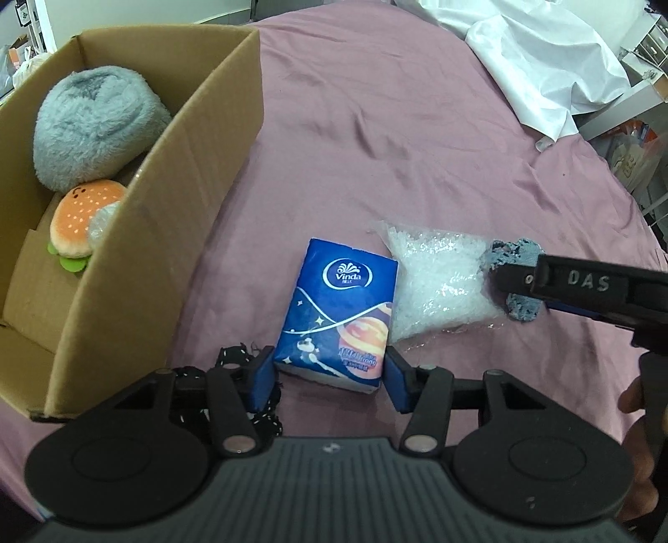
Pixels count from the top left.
<question>With the camera at the origin and axes x right, y down, z forward, what are the coordinates of the blue Vinda tissue pack in mm?</question>
<answer>(4, 17, 138)</answer>
<question>how far is the black dotted fabric scrap from the camera along each axis (x right, y down, z forward)? give three numbers in mm.</question>
<answer>(-47, 39, 151)</answer>
